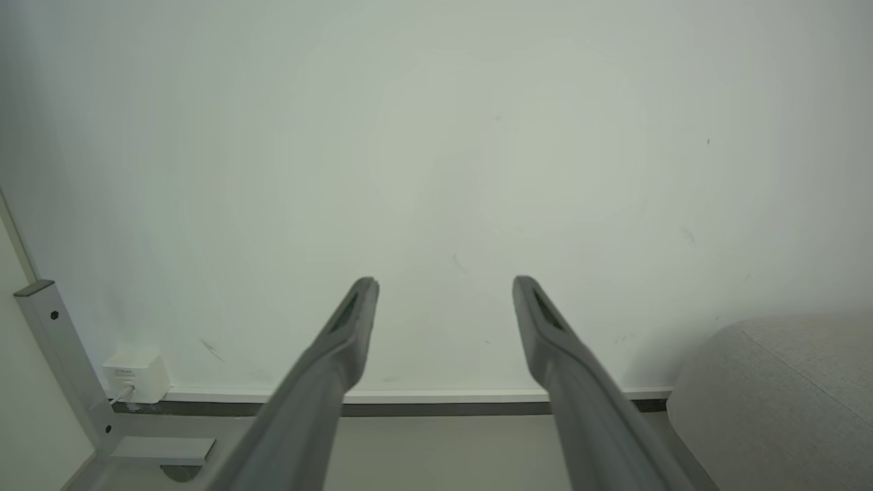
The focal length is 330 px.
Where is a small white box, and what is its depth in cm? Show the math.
Location: (134, 367)
Opposite edges: (128, 350), (146, 403)
Size in pixels = √((146 − 128)² + (403 − 350)²) = 56 px
True size ≈ 11.1 cm
Distance from the camera = focal length × true size ÷ size in pixels = 330 × 11.1 ÷ 56 = 65.4 cm
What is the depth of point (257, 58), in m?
0.463
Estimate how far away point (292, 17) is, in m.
0.446
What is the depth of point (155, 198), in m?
0.530
